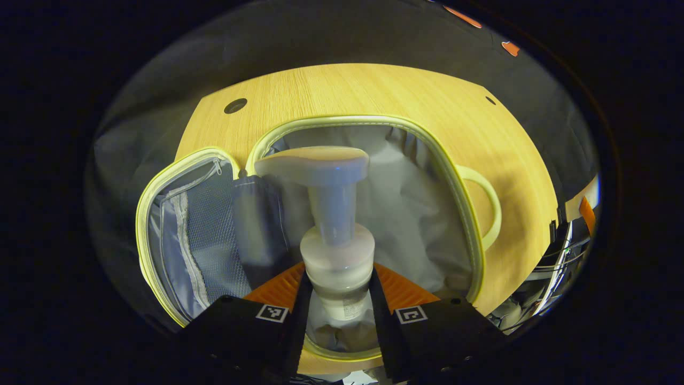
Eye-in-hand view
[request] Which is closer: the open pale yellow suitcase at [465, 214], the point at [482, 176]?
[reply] The open pale yellow suitcase at [465, 214]
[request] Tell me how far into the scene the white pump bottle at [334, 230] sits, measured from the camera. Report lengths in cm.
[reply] Approximately 8.6 cm
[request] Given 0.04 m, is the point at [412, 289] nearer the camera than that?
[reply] No
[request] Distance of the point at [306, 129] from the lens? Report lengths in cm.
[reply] Approximately 19.4 cm
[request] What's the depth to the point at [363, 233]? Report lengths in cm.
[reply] Approximately 10.3 cm
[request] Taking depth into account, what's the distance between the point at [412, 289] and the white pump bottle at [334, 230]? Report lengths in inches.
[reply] Approximately 2.8 in
